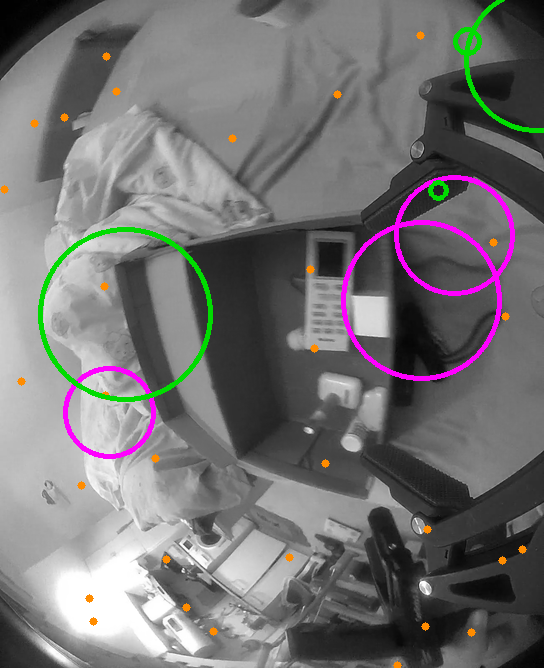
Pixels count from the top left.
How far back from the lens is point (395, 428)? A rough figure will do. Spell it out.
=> Twenty-nine centimetres.
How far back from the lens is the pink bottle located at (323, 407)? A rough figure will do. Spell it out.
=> Twenty-eight centimetres.
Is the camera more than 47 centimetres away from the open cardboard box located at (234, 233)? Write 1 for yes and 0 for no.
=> 0
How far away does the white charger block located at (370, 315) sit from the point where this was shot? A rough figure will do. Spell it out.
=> Twenty-four centimetres.
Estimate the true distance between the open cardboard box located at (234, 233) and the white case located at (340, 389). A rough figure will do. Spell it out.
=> Twenty-one centimetres.
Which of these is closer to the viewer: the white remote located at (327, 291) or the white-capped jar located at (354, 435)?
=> The white remote.
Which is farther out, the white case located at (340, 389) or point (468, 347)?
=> The white case located at (340, 389).
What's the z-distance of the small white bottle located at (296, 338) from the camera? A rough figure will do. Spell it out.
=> Thirty centimetres.
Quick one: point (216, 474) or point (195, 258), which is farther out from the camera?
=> Point (216, 474).
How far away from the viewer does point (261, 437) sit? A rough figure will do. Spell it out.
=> Thirty-six centimetres.
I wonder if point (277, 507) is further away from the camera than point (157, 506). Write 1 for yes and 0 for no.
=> 1
